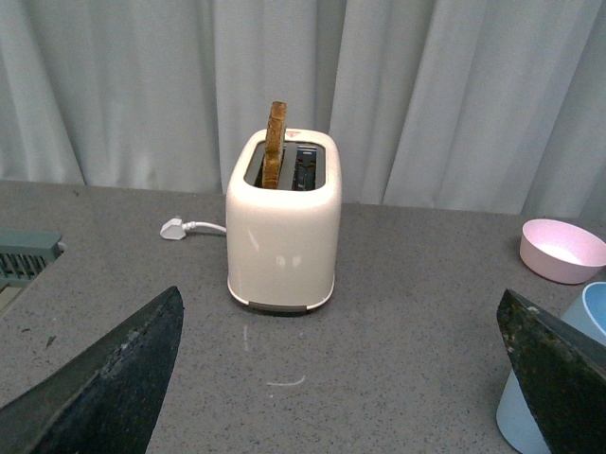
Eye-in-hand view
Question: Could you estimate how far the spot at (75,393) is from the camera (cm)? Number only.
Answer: 6.3

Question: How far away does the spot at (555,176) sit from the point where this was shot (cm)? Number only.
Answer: 67.2

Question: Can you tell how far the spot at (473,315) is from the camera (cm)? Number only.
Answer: 48.0

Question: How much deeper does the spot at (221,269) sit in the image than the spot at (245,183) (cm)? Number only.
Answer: 13.0

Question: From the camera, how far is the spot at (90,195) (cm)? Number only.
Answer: 68.3

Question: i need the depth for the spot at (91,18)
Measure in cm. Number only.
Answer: 56.2

